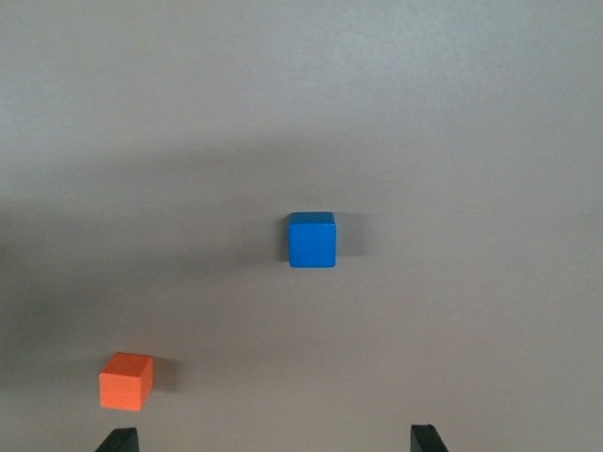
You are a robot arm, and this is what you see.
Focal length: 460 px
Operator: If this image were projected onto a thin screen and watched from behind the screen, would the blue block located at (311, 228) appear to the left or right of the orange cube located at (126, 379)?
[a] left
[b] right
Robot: [a] left
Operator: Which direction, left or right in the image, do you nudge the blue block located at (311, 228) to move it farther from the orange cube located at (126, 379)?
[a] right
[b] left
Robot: [a] right
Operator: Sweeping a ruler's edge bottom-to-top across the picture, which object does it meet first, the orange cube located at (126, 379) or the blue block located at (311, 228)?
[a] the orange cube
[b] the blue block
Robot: [a] the orange cube
